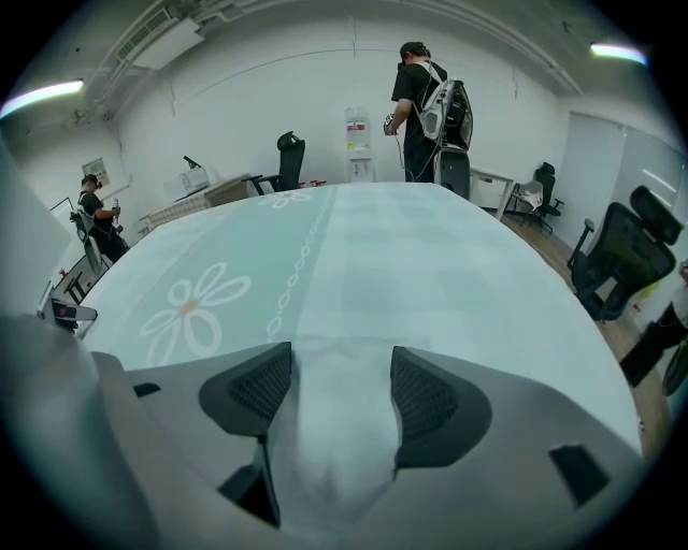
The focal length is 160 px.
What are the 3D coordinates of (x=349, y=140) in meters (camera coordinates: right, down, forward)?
(0.099, -1.430, 1.506)

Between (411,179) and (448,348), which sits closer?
(448,348)

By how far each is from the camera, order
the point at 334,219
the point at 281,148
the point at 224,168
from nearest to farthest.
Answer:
the point at 334,219 < the point at 281,148 < the point at 224,168

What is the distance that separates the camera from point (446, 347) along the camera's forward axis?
95 millimetres

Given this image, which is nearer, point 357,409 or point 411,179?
point 357,409

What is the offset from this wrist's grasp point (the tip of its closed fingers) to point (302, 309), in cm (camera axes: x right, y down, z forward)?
(-2.5, -2.0, 2.5)

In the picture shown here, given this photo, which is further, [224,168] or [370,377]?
[224,168]

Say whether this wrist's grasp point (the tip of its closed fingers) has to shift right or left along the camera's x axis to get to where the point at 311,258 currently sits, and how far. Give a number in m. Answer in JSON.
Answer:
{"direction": "left", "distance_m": 0.027}

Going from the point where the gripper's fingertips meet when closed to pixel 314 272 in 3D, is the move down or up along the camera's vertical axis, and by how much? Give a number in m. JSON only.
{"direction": "up", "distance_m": 0.051}

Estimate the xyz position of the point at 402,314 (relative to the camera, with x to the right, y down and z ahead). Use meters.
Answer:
(0.048, 0.035, 0.121)

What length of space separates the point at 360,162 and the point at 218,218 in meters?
1.754

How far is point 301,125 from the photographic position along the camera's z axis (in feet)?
4.970

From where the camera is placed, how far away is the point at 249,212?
33.8 centimetres

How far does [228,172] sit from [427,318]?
273.1 cm

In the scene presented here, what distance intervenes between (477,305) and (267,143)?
2.440 meters

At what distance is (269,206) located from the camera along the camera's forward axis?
0.349 m

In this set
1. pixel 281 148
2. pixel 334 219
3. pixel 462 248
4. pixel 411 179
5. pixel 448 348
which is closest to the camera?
pixel 448 348

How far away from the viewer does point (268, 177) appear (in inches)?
44.19

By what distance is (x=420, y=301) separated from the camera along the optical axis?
0.128 metres

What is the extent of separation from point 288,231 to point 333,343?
0.189m

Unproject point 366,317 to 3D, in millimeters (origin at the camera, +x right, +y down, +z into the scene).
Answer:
(19, 37, 122)

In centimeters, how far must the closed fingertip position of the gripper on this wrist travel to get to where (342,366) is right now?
1.7

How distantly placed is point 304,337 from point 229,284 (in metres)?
0.115

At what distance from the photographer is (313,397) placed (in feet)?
0.266

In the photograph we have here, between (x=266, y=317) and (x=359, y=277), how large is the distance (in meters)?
0.092

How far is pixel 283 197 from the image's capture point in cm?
39.3

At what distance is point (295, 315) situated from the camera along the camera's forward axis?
12.8 centimetres
